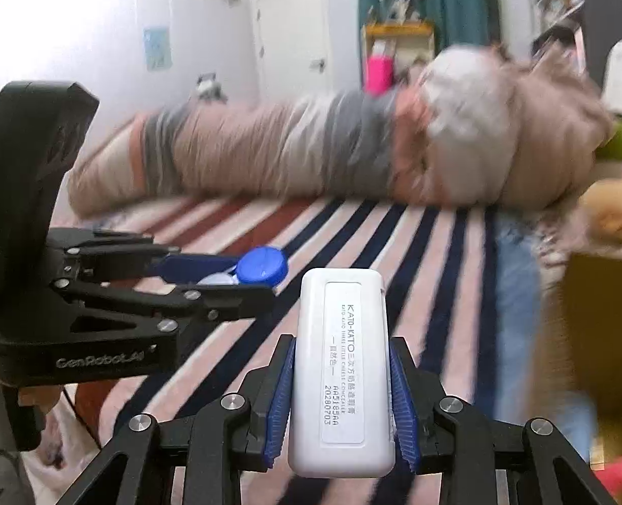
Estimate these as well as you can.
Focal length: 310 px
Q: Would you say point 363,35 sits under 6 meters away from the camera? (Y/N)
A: Y
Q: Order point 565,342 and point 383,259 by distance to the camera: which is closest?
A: Pretty sure it's point 565,342.
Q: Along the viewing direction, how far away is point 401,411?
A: Looks like 0.082 meters.
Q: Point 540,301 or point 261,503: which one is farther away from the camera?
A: I'd go with point 540,301.
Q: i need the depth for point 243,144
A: About 0.670 meters from the camera.
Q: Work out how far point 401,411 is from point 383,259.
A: approx 0.419 meters
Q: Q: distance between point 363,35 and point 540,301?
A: Close to 2.821 meters.
